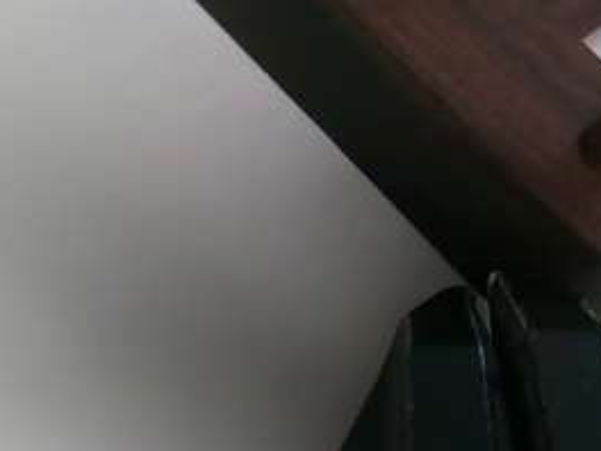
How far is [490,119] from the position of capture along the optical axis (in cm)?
9.6

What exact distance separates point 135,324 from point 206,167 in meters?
0.021

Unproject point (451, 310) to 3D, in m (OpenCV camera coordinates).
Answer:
(0.014, 0.008, 0.079)

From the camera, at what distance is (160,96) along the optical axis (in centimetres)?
11.0

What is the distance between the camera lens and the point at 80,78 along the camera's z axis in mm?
108

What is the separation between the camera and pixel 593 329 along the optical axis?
73 mm

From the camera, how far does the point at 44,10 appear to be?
112 millimetres

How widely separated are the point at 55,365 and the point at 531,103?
0.185 feet

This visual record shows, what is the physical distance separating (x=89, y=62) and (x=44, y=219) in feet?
0.071

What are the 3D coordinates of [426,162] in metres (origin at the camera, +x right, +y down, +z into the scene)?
(0.014, -0.007, 0.101)

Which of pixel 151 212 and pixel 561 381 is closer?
pixel 561 381

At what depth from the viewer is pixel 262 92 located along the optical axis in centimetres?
11.3

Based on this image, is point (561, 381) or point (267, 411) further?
point (267, 411)

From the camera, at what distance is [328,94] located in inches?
4.25

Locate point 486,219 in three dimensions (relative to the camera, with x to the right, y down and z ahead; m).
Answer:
(0.021, -0.001, 0.098)

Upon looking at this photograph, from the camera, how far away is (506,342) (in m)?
0.077

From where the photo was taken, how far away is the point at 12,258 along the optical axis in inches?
3.80

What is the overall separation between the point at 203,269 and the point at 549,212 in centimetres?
3.8

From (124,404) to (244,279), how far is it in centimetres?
1.9
